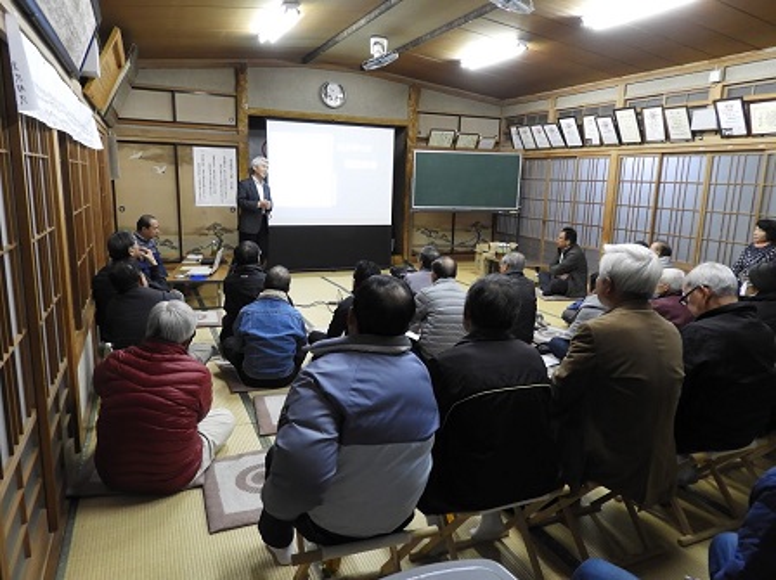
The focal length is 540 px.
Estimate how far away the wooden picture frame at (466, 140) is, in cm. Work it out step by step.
Opposite edges: (456, 141), (479, 141)
Real size ≈ 35.7 cm
Apparent size = 479 - 456 = 23 px
Depth = focal length * real size / apparent size = 540 * 35.7 / 23 = 838.2 cm
